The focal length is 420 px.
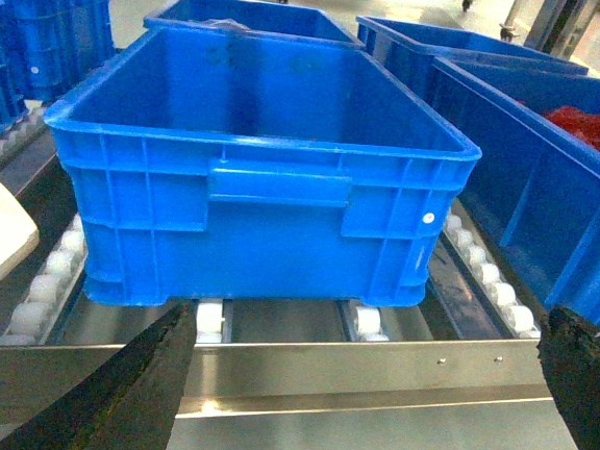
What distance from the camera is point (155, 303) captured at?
359mm

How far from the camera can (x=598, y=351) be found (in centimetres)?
8.2

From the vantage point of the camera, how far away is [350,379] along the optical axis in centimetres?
36.5

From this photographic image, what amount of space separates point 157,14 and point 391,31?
45.7 cm

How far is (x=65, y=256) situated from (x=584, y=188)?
50.8cm

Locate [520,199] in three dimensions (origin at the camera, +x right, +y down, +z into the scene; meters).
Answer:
(0.257, -0.030, 0.477)

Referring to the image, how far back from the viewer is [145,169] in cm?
29.1

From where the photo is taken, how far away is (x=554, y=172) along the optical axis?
0.427 m

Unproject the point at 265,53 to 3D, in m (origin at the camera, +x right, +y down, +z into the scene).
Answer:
(-0.055, -0.269, 0.655)

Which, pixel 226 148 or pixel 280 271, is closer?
pixel 226 148

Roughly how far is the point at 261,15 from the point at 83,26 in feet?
1.294

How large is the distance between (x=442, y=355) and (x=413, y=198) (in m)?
0.142

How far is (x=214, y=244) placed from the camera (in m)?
0.338

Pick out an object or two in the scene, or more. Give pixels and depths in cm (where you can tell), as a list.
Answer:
- rail (319,366)
- blue crate (255,173): 29.0 cm

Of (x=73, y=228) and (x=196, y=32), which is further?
(x=196, y=32)

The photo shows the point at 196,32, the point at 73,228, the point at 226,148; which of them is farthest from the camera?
the point at 196,32

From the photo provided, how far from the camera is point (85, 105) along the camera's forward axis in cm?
32.3

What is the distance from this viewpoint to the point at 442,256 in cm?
45.7
